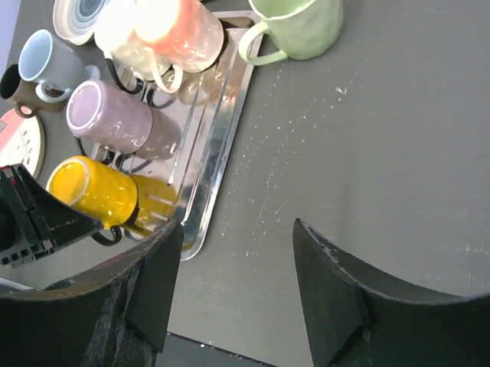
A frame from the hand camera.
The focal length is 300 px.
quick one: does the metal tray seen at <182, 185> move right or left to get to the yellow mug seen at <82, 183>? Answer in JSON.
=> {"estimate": "left"}
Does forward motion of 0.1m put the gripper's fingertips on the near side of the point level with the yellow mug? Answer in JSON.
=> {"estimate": true}
